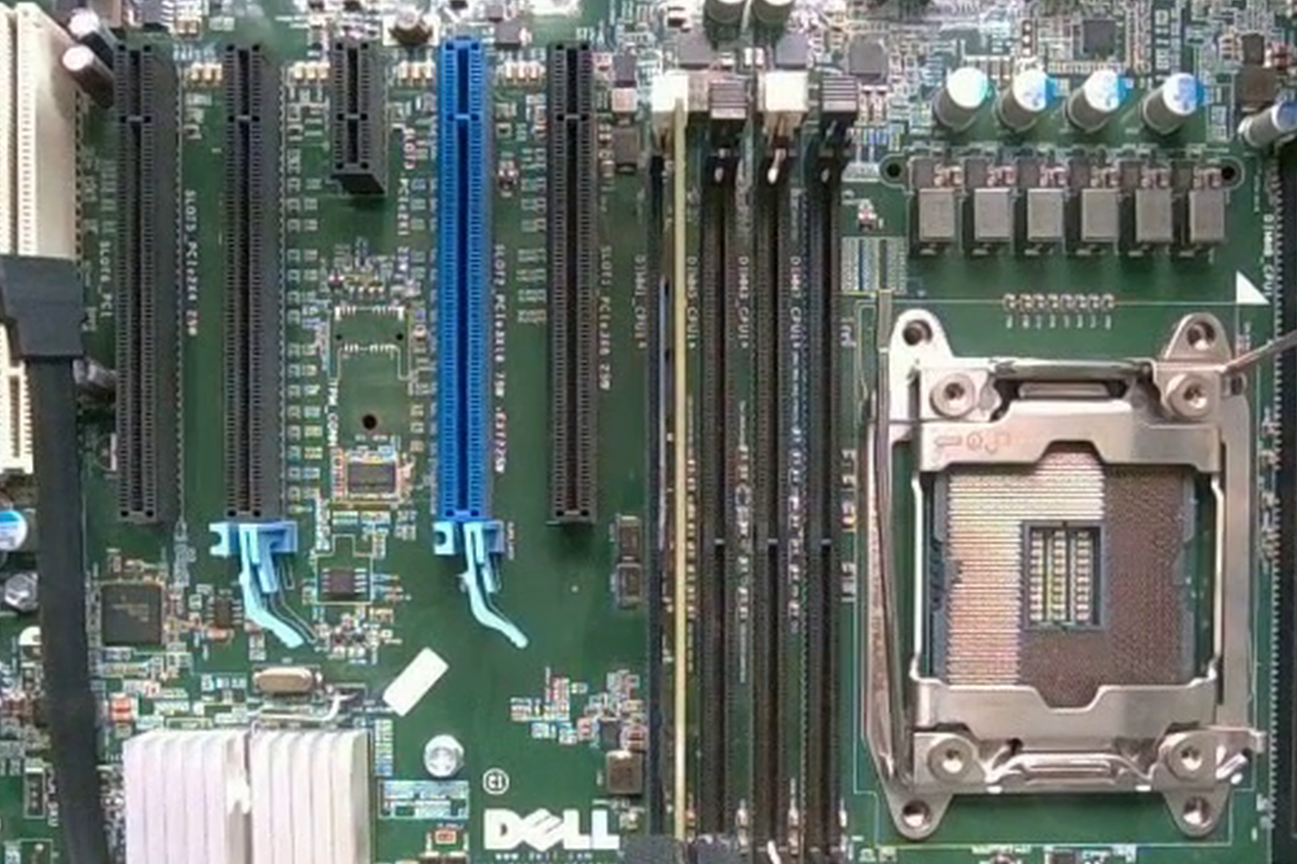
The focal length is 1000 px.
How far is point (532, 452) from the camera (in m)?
0.194
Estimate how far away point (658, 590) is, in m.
0.193
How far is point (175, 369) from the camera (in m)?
0.192
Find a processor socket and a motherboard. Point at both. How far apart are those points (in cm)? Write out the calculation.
Processor socket: at (1061, 525), depth ~ 19.1 cm
Motherboard: at (663, 394), depth ~ 19.2 cm
Offset across the image ~ 8.1 cm
Depth offset = 19.2 - 19.1 = 0.1 cm
Distance = sqrt(offset across the image**2 + depth offset**2) = sqrt(8.1**2 + 0.1**2) = 8.1 cm
